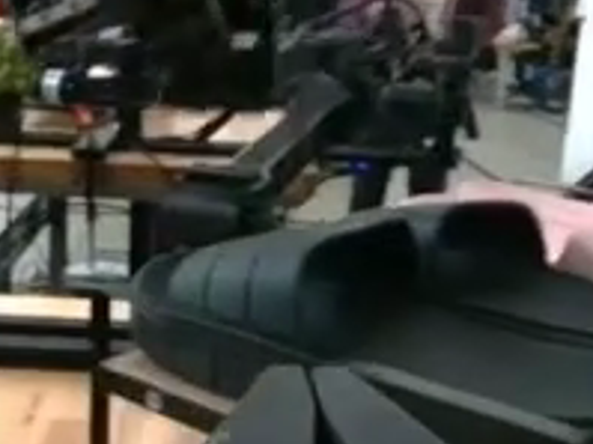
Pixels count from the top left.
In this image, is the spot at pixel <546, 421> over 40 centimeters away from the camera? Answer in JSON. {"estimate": false}
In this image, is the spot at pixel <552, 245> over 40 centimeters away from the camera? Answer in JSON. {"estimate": true}
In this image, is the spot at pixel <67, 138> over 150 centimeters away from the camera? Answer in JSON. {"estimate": true}
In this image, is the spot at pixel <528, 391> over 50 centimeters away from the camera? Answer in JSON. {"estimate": false}
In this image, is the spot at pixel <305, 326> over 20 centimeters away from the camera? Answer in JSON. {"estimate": true}
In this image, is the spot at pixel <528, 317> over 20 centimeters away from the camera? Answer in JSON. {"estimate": true}
